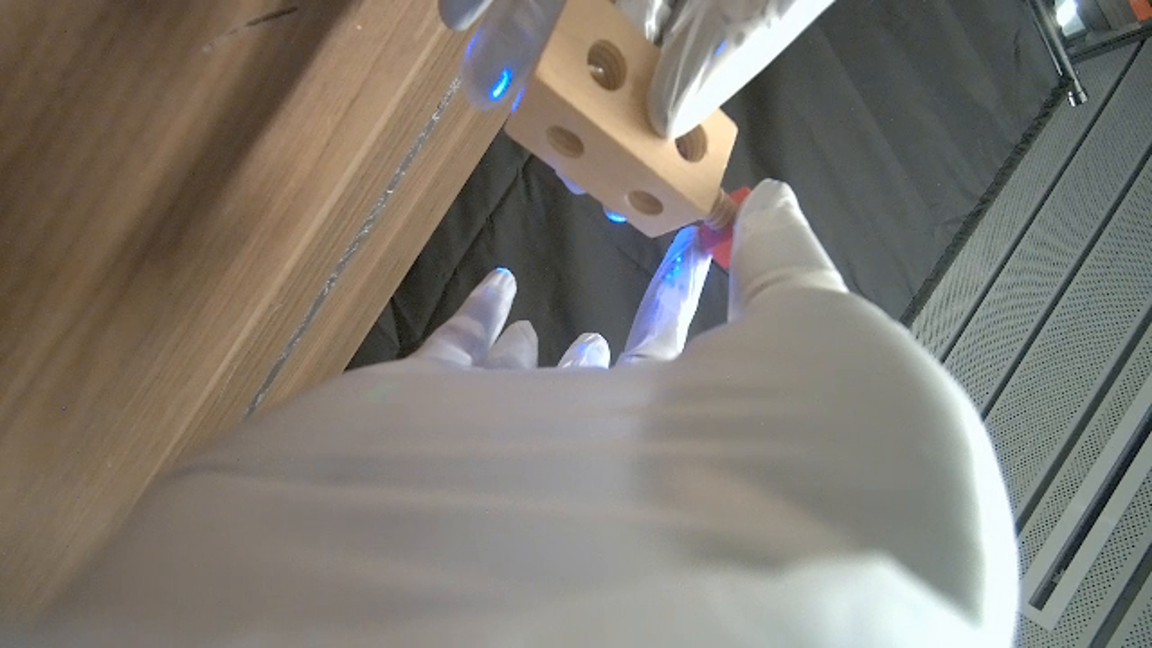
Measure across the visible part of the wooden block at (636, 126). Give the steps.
True size ≈ 5.6 cm
Edge pixels: (543, 57), (720, 189)
Apparent size = √((720 − 543)² + (189 − 57)²) = 221 px
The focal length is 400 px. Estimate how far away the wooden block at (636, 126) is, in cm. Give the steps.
Distance = focal length × true size ÷ apparent size = 400 × 5.6 ÷ 221 = 10.1 cm
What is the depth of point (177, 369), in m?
0.208
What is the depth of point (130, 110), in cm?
11.5
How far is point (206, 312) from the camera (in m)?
0.202
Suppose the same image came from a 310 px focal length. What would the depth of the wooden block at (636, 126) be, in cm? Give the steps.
Distance = focal length × true size ÷ apparent size = 310 × 5.6 ÷ 221 = 7.9 cm
